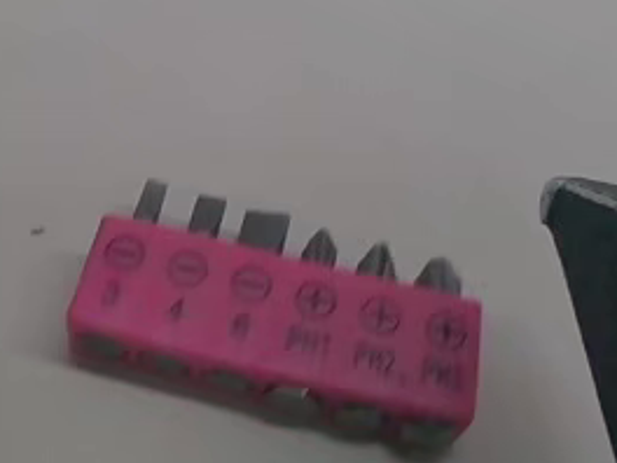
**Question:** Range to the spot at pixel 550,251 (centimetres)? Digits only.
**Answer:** 12.7

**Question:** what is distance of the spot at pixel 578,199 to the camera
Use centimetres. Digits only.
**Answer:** 9.7

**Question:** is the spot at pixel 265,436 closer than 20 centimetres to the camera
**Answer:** Yes

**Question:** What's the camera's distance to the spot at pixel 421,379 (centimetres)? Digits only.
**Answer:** 10.5

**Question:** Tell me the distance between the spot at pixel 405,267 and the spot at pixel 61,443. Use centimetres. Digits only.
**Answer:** 4.9

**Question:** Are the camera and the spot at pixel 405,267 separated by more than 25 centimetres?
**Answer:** No

